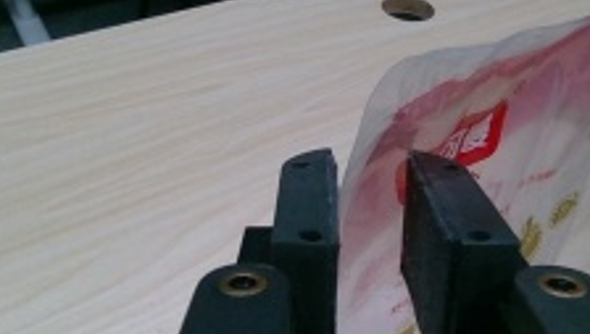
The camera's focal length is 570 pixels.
1. From where the camera is, is point (x=509, y=164) the more distant one compared to point (x=32, y=135)?
No
2. From where the camera is, is point (x=296, y=117) the more distant one compared to point (x=504, y=174)?
Yes
3. From where the camera is, is point (x=317, y=235) the more distant one compared to the pouch at (x=491, y=153)?
No
4. From where the camera is, is point (x=1, y=148) the more distant one compared to point (x=193, y=82)?
No
5. So how far is point (x=193, y=82) from the pouch at (x=491, y=153)? [m] Just the number.
0.329
